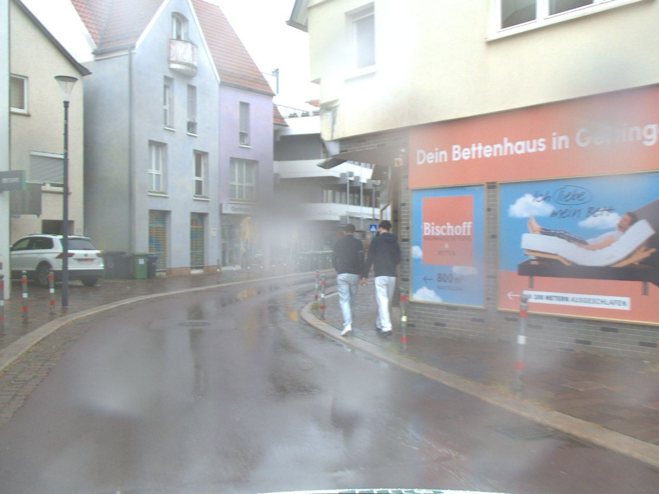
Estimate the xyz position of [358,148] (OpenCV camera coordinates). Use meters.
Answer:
(0.54, -1.74, 12.36)

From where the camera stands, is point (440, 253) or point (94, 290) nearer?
point (440, 253)

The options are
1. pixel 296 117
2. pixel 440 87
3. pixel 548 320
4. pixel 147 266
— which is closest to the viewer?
pixel 548 320

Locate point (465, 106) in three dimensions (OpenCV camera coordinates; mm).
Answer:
(2105, -2078, 10212)

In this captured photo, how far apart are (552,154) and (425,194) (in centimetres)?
248

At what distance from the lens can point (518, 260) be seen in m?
9.66

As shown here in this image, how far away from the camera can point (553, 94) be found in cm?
899

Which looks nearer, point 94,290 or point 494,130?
point 494,130

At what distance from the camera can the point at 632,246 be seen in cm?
838

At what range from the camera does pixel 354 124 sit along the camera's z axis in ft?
39.9

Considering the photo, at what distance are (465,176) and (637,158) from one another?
9.06ft

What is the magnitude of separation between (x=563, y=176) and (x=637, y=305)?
6.31ft

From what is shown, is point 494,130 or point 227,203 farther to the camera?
point 227,203

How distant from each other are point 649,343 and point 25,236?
20183 millimetres

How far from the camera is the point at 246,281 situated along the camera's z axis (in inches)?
1069

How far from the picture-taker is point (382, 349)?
946cm

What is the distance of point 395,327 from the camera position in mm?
10833

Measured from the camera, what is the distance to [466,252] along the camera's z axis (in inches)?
408

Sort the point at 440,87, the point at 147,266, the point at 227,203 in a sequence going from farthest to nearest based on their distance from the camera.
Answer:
1. the point at 227,203
2. the point at 147,266
3. the point at 440,87

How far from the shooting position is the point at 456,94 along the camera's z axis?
406 inches

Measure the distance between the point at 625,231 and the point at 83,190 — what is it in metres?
24.7

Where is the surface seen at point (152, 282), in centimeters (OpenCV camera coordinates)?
(-638, 123, 2431)

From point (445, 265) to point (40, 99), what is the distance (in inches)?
858
